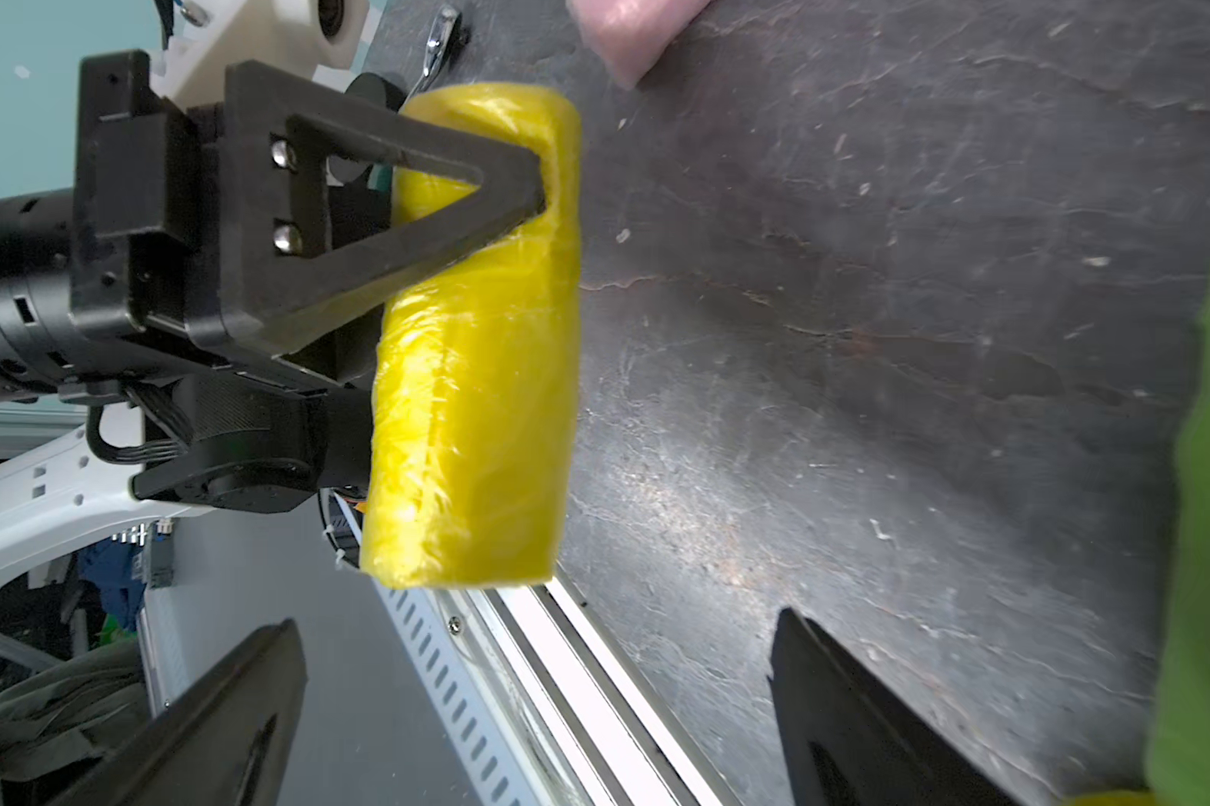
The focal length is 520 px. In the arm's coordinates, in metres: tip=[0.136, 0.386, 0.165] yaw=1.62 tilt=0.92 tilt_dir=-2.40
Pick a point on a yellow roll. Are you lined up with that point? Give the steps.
Yellow roll: pixel (481, 334)
Where the gripper would land if it went straight down: (774, 566)
Error right in the picture ≈ -0.025 m
Error up in the picture ≈ 0.065 m
Picture right, in the arm's axes = (cos(yaw), sin(yaw)) = (cos(1.62), sin(1.62)) = (-0.049, 0.999)
Picture up, in the arm's axes = (-sin(yaw), cos(yaw)) = (-0.999, -0.049)
Move = error right × picture right + error up × picture up = -0.025 × (-0.049, 0.999) + 0.065 × (-0.999, -0.049) = (-0.064, -0.028) m
Target = tip + move = (0.136, 0.386) + (-0.064, -0.028) = (0.072, 0.358) m
Length of the move = √((-0.064)² + (-0.028)²) = 0.070 m
Lined up (within 0.02 m)? 0.070 ≥ 0.02, so no
